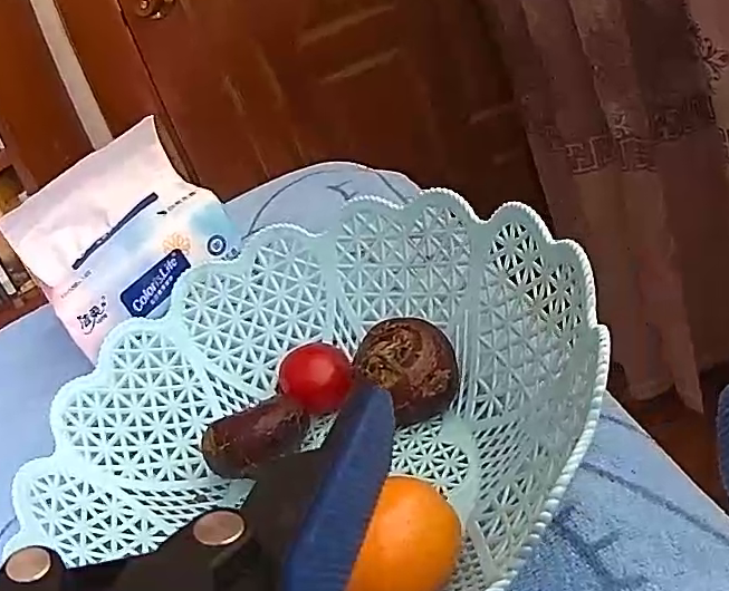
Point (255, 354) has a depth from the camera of 295 millimeters.
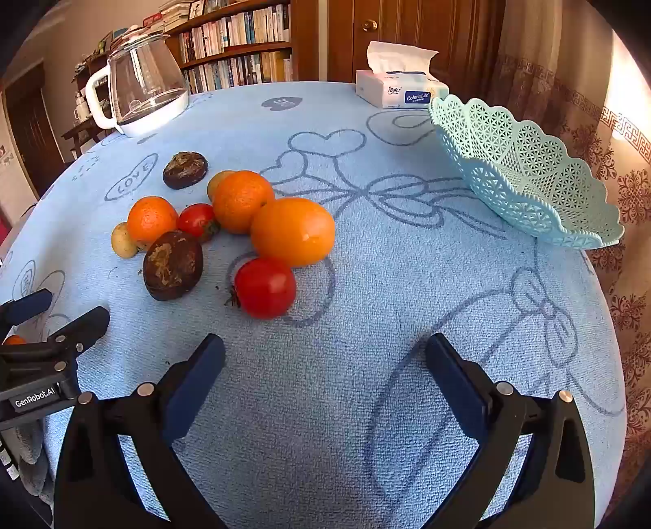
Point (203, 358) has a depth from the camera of 84 millimeters.
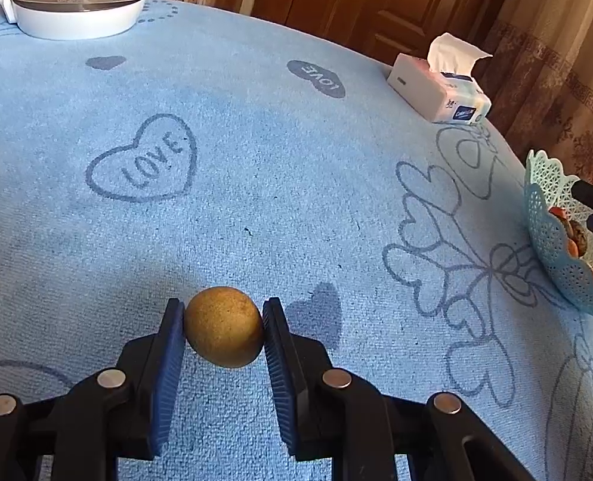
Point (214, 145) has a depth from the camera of 220 millimeters.
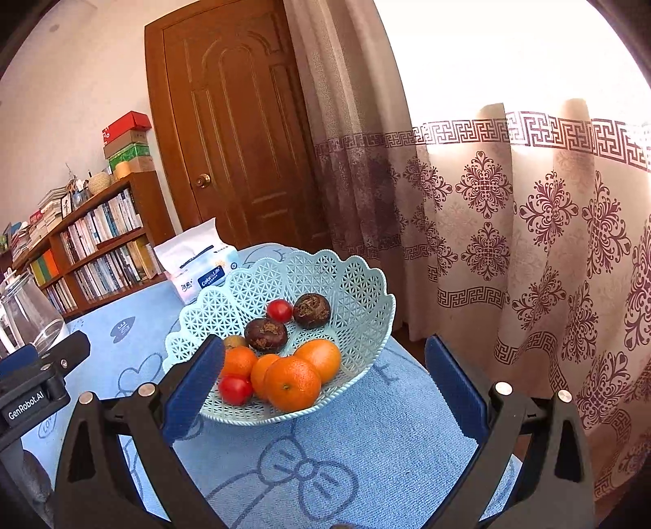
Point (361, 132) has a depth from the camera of 721 millimeters.
